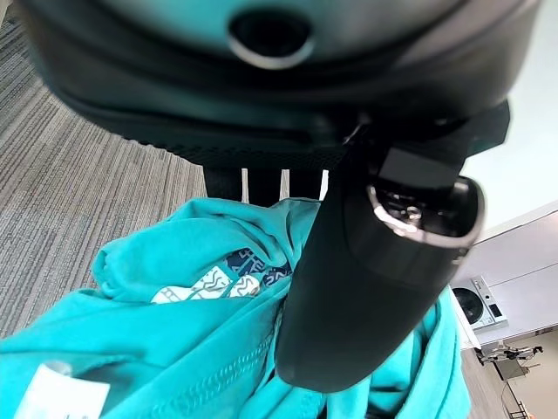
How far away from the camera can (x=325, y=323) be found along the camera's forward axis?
8.1 centimetres

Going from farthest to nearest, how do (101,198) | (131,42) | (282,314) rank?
(101,198)
(282,314)
(131,42)

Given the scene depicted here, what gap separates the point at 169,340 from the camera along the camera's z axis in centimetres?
11.1

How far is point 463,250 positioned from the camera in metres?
0.063

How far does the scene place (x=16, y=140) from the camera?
57.6 centimetres

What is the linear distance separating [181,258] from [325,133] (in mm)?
84

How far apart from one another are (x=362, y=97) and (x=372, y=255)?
0.036 metres

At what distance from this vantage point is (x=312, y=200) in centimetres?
11.8

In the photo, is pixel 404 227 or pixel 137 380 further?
pixel 137 380

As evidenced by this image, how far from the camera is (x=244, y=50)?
0.164 ft

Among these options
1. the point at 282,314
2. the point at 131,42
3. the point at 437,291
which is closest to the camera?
the point at 131,42

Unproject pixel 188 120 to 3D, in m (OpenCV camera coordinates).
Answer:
(-0.024, -0.023, 0.062)

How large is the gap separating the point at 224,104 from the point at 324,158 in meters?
0.041

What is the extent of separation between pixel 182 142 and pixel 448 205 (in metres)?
0.070

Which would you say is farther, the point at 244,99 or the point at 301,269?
the point at 301,269

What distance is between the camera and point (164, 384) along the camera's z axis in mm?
97

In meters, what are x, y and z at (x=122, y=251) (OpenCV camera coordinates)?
(-0.075, 0.014, 0.118)

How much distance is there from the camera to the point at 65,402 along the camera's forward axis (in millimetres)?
102

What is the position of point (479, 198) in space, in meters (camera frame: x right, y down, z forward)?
(0.045, -0.005, 0.064)

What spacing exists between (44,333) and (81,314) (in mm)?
15

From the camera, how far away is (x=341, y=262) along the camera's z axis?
0.232 ft

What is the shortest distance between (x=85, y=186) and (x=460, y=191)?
0.762 metres
